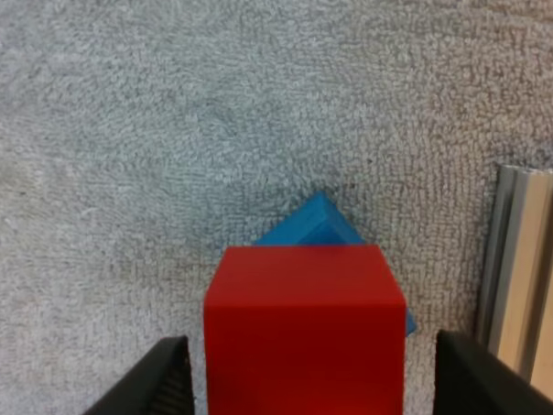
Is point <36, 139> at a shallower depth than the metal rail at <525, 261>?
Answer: No
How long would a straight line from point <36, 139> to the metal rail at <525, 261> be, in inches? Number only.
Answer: 5.7
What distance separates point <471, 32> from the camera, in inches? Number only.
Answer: 6.0
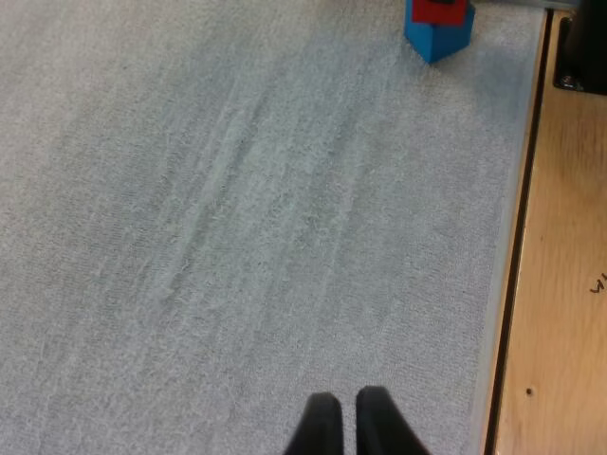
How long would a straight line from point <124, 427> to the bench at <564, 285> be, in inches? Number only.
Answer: 11.7
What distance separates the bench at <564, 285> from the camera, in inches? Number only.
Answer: 15.0
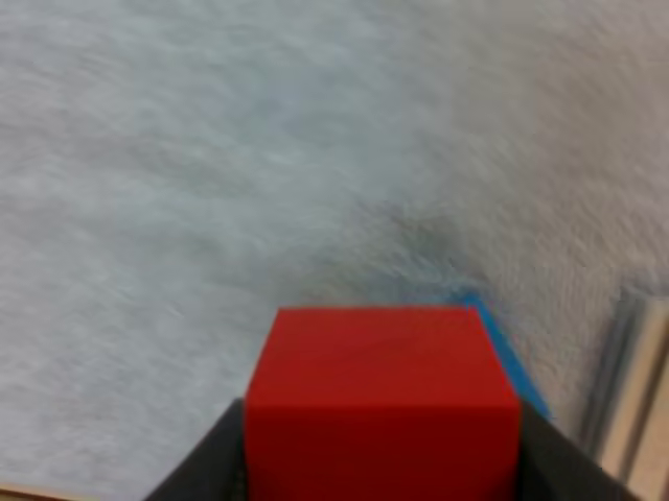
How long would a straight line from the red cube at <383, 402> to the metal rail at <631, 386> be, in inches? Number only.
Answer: 6.0
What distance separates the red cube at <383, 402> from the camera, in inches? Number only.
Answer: 3.5
